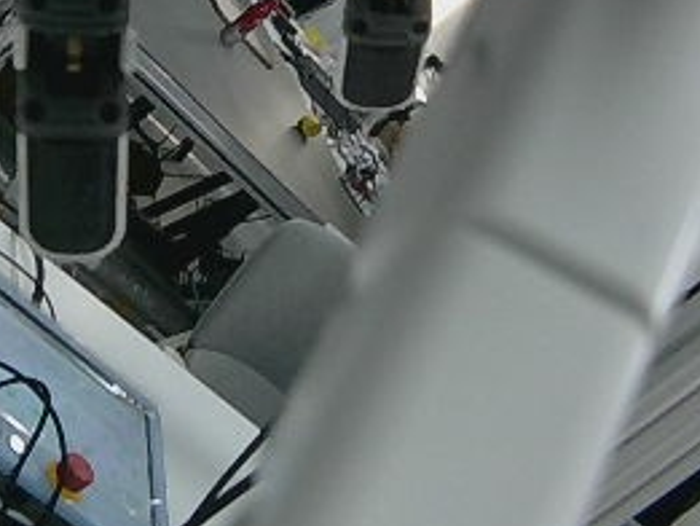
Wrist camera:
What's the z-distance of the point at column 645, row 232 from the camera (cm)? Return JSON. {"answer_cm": 7.1}
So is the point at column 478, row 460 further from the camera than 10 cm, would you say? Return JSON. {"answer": false}
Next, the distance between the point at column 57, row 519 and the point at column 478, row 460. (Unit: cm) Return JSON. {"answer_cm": 93.3}
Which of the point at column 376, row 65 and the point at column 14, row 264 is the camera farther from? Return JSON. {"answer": "point at column 14, row 264"}
